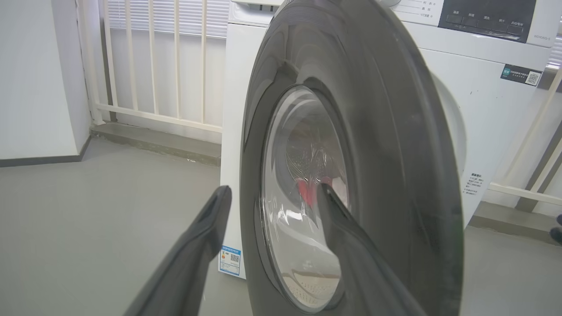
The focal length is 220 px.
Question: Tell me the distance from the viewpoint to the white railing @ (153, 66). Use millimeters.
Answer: 1232 mm

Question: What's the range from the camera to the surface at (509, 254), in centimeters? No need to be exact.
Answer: 92 cm

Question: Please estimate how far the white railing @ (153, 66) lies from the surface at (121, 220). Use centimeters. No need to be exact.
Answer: 88 cm

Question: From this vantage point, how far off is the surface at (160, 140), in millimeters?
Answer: 1433 mm

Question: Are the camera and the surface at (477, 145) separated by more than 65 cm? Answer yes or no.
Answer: no

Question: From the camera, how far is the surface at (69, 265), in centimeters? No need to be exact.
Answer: 62 cm

